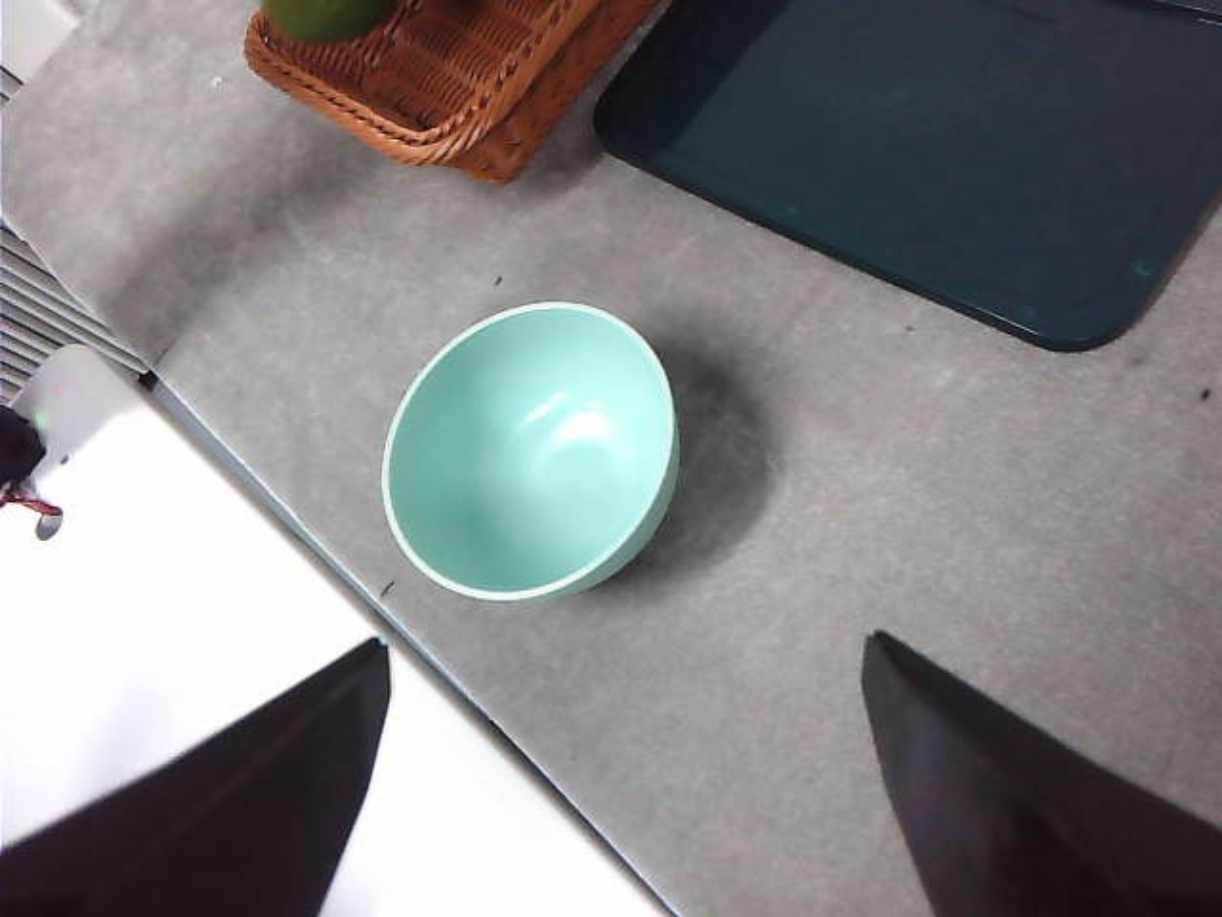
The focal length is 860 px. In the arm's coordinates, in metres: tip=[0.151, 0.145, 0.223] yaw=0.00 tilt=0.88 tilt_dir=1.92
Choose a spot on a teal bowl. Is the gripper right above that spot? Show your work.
Teal bowl: pixel (531, 453)
Where the gripper would land: (848, 781)
Error right in the image ~ -0.121 m
Error up in the image ~ 0.136 m
Image right, in the arm's axes = (cos(yaw), sin(yaw)) = (cos(0.00), sin(0.00)) = (1.000, 0.000)
Image up, in the arm's axes = (-sin(yaw), cos(yaw)) = (0.000, 1.000)
Move = error right * image right + error up * image up = -0.121 * (1.000, 0.000) + 0.136 * (0.000, 1.000) = (-0.121, 0.136) m
Target = tip + move = (0.151, 0.145) + (-0.121, 0.136) = (0.030, 0.281) m
Length of the move = sqrt((-0.121)**2 + 0.136**2) = 0.182 m
Lined up (within 0.02 m)? 0.182 >= 0.02, so no
